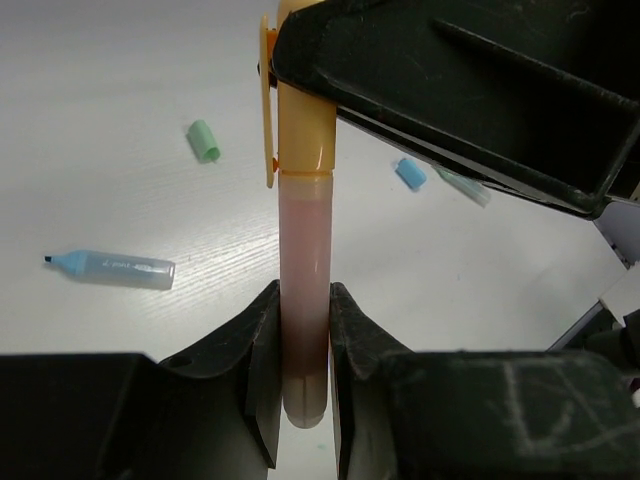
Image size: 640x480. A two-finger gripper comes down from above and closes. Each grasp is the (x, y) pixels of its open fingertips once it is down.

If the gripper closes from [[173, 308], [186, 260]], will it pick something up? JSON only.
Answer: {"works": false, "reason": "misses"}

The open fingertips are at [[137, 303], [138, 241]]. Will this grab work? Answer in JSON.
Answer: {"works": true}

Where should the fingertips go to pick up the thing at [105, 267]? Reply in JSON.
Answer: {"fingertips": [[91, 294], [108, 243]]}

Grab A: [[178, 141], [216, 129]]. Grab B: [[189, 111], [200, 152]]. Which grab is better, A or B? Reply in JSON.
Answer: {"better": "A", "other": "finger_hits_object"}

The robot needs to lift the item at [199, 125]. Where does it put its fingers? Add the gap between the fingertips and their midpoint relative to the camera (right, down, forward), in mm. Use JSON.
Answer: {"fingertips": [[184, 148], [219, 139]], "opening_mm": 42, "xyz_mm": [-131, -111, 424]}

